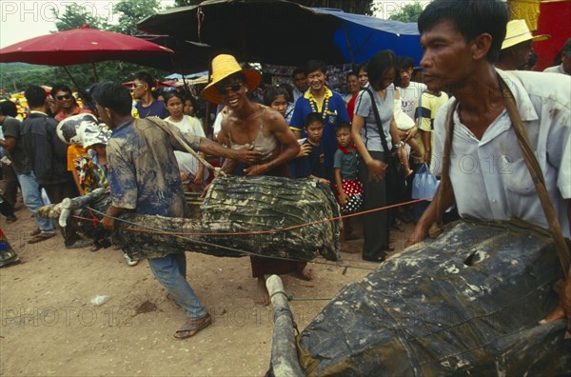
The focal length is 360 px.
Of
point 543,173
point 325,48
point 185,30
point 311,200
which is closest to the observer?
point 543,173

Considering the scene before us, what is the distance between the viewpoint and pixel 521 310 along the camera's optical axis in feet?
3.80

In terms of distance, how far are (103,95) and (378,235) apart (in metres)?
3.02

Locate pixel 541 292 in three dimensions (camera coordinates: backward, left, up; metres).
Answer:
(-1.21, -0.87, -0.35)

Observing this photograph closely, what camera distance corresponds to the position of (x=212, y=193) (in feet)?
8.80

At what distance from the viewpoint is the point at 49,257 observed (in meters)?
4.89

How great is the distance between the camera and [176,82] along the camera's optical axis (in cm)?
1588

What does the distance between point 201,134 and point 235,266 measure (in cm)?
183

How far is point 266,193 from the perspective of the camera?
102 inches

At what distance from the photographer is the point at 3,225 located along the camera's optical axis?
6410 mm

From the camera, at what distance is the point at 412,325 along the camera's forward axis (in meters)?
1.10

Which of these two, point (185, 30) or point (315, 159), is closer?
point (315, 159)

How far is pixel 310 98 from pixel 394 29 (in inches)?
102

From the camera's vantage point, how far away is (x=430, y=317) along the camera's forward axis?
1116 millimetres

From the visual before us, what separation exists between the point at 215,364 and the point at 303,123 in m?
2.76

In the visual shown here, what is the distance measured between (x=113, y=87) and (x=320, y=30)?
14.7ft

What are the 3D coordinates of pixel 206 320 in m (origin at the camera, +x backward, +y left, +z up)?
(-3.17, 0.70, -1.17)

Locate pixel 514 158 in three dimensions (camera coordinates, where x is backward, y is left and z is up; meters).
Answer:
(-1.29, -0.83, 0.11)

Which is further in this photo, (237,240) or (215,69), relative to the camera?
(215,69)

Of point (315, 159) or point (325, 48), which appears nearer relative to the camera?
point (315, 159)

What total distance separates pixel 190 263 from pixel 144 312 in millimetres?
957

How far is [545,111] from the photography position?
3.87 feet

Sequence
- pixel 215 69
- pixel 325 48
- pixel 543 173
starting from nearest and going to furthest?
pixel 543 173
pixel 215 69
pixel 325 48
